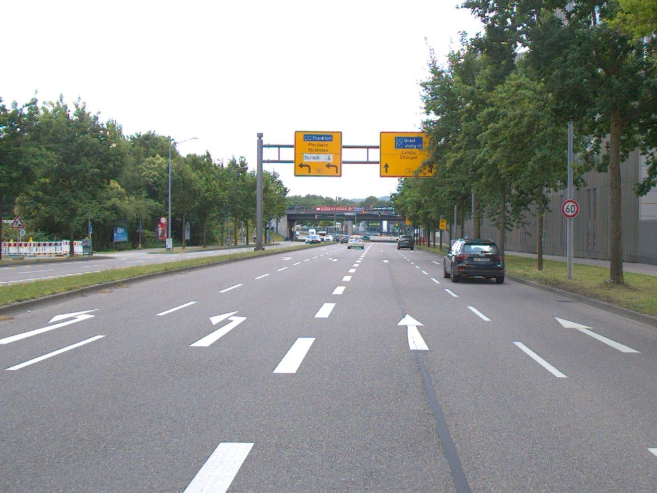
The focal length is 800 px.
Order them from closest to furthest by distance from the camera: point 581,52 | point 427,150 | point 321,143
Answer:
1. point 581,52
2. point 427,150
3. point 321,143

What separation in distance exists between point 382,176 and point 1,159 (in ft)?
77.2

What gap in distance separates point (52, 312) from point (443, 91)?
37.1m

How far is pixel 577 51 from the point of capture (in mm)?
19502

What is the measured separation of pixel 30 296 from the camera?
52.9 feet

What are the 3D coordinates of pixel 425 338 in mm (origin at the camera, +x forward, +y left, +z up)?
(11771, -1435, -1288)

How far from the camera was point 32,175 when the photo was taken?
43243 mm

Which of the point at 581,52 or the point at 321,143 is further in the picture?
the point at 321,143

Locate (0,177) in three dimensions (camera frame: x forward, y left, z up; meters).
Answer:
(42.13, 16.55, 3.37)

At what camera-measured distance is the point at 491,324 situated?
45.5 feet

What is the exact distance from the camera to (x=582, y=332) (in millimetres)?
12629

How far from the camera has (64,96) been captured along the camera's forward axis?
2120 inches

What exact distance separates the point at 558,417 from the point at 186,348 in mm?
5465

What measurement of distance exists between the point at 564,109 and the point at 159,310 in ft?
46.6

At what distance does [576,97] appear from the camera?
74.5 ft

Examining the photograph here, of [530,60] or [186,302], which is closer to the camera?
[186,302]

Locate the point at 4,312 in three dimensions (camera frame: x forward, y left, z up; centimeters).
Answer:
(1425, 552, -107)

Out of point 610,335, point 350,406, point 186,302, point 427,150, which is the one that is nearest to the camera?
point 350,406

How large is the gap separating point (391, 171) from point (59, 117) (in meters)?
21.4

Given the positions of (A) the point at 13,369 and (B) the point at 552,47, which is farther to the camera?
(B) the point at 552,47

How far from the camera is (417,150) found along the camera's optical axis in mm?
54351

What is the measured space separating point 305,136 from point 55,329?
43011mm

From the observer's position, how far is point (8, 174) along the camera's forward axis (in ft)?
139
